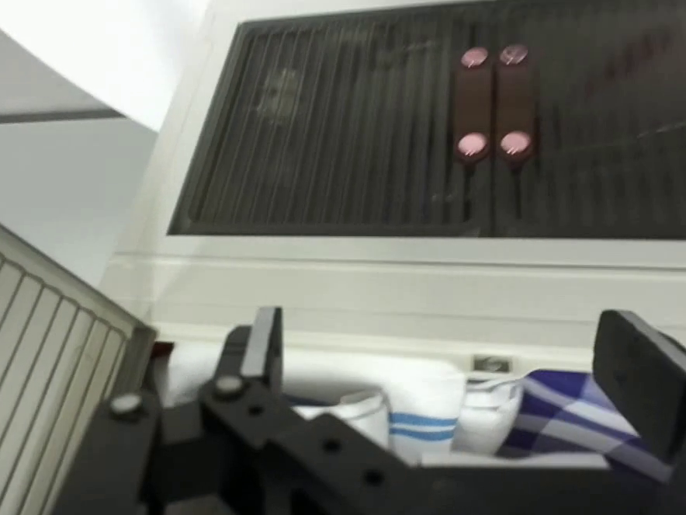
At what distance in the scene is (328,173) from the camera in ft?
1.17

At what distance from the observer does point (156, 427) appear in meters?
0.10

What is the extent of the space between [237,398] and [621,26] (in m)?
0.37

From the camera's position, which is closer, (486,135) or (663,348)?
(663,348)

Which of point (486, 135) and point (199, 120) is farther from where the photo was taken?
point (199, 120)

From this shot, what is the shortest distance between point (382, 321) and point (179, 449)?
19.3 centimetres

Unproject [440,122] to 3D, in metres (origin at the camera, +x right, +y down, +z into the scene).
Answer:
(0.060, -0.084, 0.357)

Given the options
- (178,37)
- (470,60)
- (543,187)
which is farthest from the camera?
(178,37)

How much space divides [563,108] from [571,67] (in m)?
0.03

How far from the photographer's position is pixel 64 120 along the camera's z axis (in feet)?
3.16

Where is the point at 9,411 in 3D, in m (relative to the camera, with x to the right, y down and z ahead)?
(-0.149, 0.069, 0.250)

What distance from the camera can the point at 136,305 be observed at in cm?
33.1

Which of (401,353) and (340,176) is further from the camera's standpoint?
(340,176)

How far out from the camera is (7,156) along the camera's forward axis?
3.108ft

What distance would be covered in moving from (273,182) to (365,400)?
14.7 cm

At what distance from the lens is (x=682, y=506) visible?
7.7 cm

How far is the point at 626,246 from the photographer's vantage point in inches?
11.32

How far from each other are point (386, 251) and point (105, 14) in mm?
391

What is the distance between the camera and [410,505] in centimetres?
7.8

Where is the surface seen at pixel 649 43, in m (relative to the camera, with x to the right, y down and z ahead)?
(0.187, -0.131, 0.355)

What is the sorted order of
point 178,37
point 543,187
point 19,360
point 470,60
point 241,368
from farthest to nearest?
1. point 178,37
2. point 470,60
3. point 543,187
4. point 19,360
5. point 241,368

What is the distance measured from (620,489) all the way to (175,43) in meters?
0.55

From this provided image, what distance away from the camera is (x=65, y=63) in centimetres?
58.2
